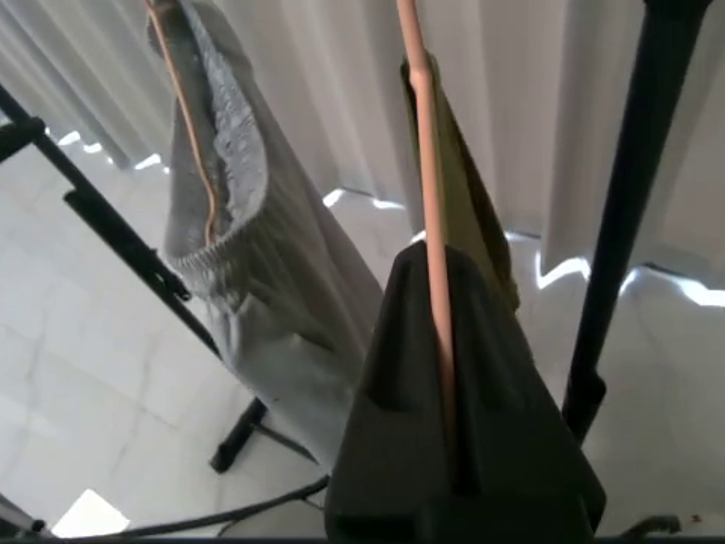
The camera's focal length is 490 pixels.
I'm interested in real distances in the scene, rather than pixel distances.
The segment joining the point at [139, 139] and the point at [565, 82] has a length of 1.69 metres.
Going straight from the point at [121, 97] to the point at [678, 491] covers 2.03 metres.
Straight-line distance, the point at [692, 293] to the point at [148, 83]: 1.74 metres.
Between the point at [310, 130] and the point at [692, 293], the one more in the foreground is the point at [692, 293].
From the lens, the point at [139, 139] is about 2.00 metres away.
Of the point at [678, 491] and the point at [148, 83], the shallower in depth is the point at [678, 491].
